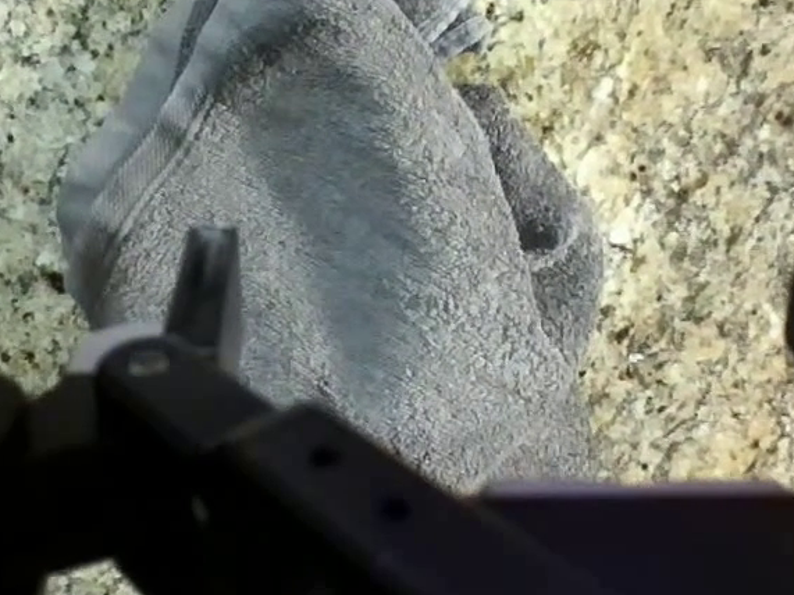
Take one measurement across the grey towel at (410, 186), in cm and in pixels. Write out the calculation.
True size ≈ 22.2 cm
Endpoints: (140, 64), (600, 272)
Size in pixels = √((600 − 140)² + (272 − 64)²) = 505 px
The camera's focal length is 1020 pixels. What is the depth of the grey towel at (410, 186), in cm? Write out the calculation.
Distance = focal length × true size ÷ size in pixels = 1020 × 22.2 ÷ 505 = 44.8 cm
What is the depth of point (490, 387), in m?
0.391
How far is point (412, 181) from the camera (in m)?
0.389
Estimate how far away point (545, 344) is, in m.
0.398
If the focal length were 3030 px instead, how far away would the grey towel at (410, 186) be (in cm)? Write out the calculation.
Distance = focal length × true size ÷ size in pixels = 3030 × 22.2 ÷ 505 = 133.2 cm
